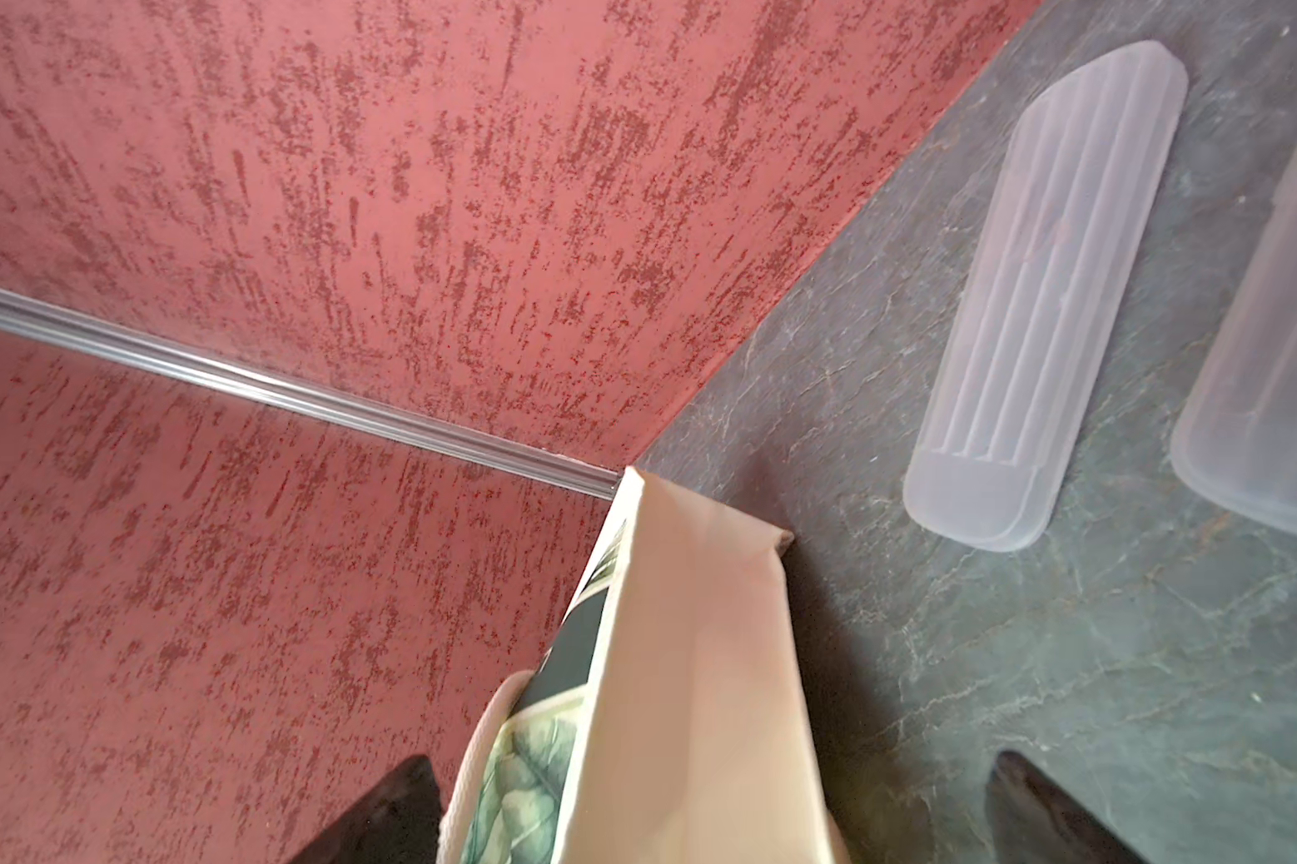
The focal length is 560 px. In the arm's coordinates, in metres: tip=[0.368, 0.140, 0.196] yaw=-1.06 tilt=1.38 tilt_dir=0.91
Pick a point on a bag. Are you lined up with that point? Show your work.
Bag: at (643, 853)
Where the gripper would land if lowered straight down: (706, 793)
Offset right in the picture ~ -0.159 m
Offset up in the picture ~ 0.009 m (as if seen from straight overhead; perspective puts the point's pixel below the landing spot)
Picture right, in the arm's axes = (cos(yaw), sin(yaw)) = (cos(-1.06), sin(-1.06)) = (0.489, -0.872)
Picture up, in the arm's axes = (-sin(yaw), cos(yaw)) = (0.872, 0.489)
Move = offset right * picture right + offset up * picture up = -0.159 * (0.489, -0.872) + 0.009 * (0.872, 0.489) = (-0.070, 0.143) m
Goal = tip + move = (0.368, 0.140) + (-0.070, 0.143) = (0.298, 0.283) m
Length of the move = sqrt((-0.070)**2 + 0.143**2) = 0.159 m
Lined up (within 0.02 m)? 0.159 >= 0.02, so no
